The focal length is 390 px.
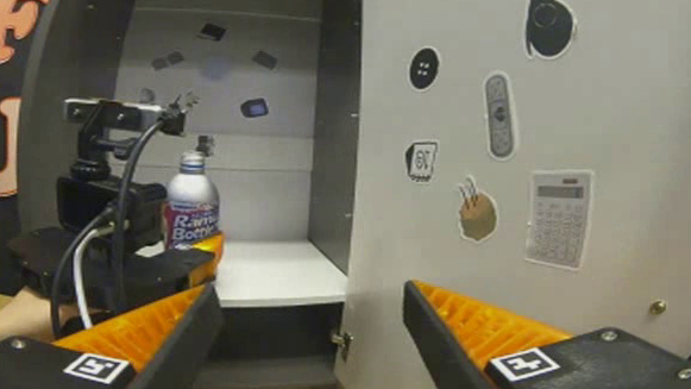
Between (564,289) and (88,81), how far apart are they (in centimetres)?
60.9

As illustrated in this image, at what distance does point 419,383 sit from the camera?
12.08 inches

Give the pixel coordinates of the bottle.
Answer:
(193, 206)

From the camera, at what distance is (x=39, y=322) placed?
0.652 ft

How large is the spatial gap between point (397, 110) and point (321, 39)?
1.495 feet

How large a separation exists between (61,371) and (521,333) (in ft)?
0.421

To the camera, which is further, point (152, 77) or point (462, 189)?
point (152, 77)

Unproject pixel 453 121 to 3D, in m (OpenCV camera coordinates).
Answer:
(0.081, -0.059, 0.268)

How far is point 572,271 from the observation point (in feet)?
0.538

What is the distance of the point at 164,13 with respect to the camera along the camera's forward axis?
62.1 cm

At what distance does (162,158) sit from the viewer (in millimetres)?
670

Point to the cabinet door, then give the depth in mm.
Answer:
[569, 112], 166 mm

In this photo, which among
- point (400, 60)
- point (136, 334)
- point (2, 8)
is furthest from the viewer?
point (2, 8)

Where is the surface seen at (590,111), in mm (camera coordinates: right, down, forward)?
(121, -40, 153)

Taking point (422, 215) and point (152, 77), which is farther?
point (152, 77)

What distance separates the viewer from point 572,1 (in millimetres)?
148

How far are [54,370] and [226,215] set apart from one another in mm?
690

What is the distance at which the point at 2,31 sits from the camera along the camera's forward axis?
1.897 feet

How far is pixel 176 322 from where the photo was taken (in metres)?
0.114
